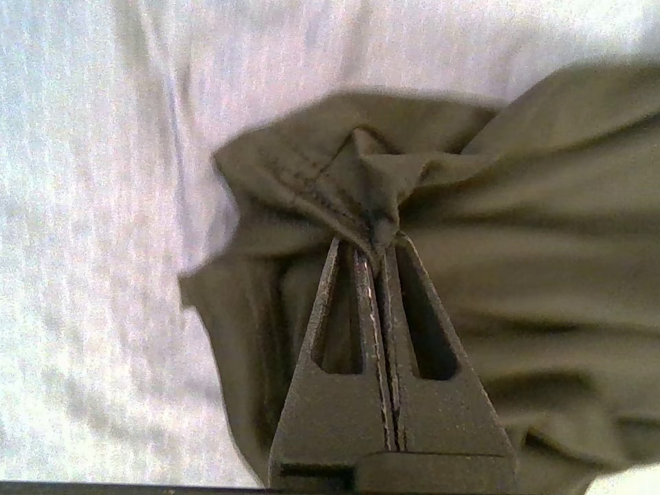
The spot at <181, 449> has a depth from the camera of 16 centimeters.
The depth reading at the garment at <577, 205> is 16 centimeters.
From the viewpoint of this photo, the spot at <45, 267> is 14 centimeters away.
